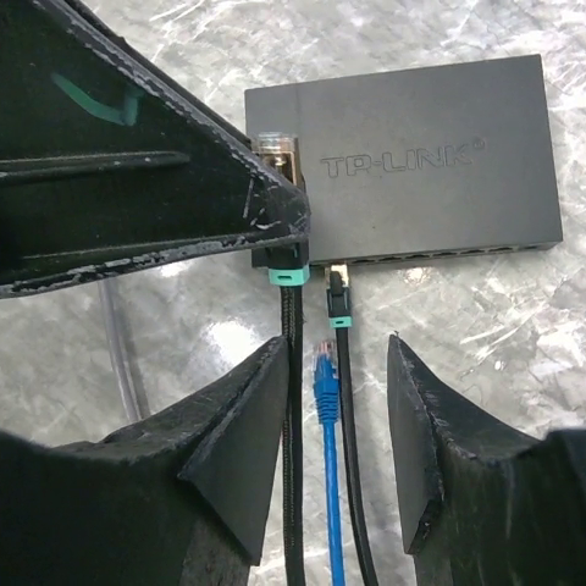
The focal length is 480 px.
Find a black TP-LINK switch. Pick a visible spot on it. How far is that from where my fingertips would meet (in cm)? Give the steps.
Where the fingertips would meet: at (334, 350), depth ≈ 14.9 cm
Black TP-LINK switch: at (429, 160), depth ≈ 24.7 cm
Forward = object depth - fingertip depth = 24.7 - 14.9 = 9.8 cm
Right of the fingertips ≈ 4.5 cm
Down from the fingertips ≈ -8.5 cm
Straight-line distance = √(forward² + right² + down²) = √(9.8² + 4.5² + (-8.5)²) = 13.7 cm
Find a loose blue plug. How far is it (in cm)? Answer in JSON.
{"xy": [327, 368], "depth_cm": 25.1}
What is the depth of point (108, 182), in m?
0.109
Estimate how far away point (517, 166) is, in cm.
24.1
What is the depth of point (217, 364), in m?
0.274
